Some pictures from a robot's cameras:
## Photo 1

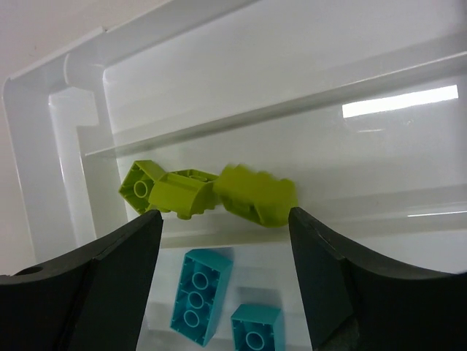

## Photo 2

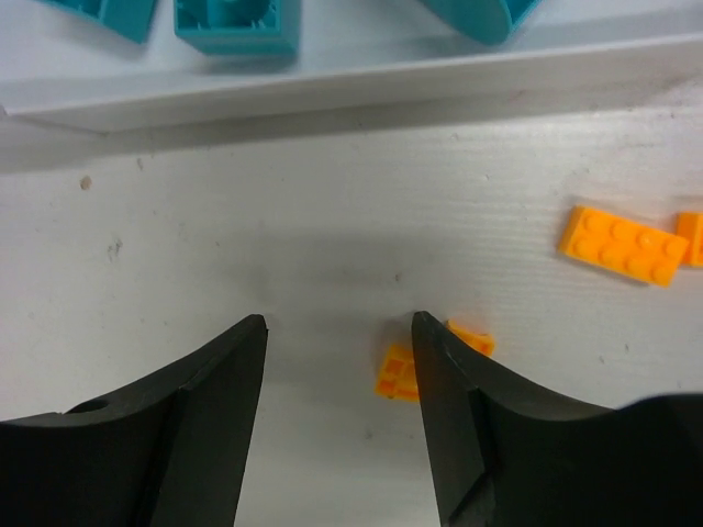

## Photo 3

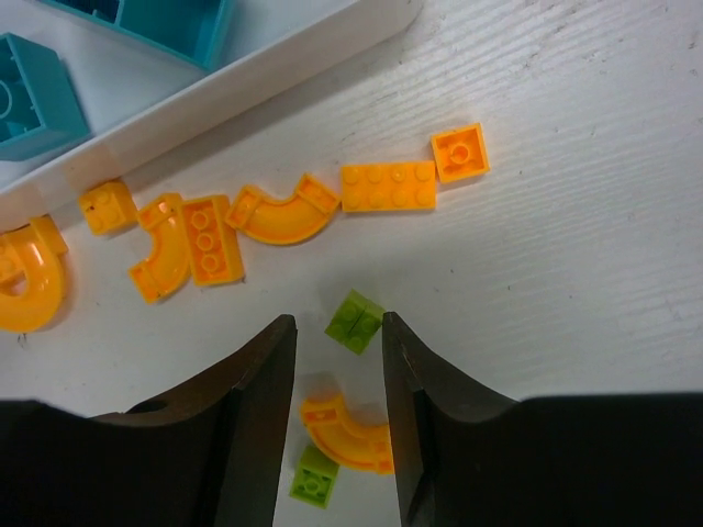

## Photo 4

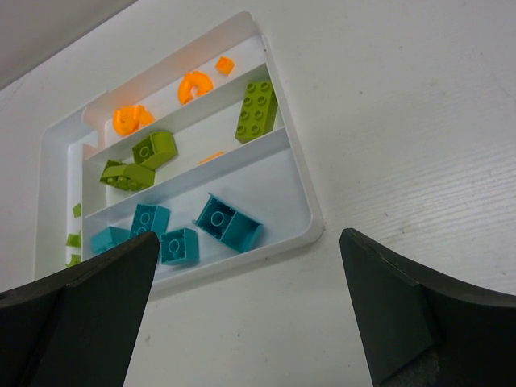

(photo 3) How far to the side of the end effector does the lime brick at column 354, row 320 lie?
0.005 m to the right
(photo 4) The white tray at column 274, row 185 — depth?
about 0.313 m
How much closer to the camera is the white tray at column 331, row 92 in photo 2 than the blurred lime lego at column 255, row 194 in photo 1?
0.058 m
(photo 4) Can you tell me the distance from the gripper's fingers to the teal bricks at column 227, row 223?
about 0.139 m
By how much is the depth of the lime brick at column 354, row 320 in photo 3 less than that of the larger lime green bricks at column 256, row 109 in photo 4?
0.159 m
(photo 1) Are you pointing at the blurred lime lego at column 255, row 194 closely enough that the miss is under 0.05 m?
yes
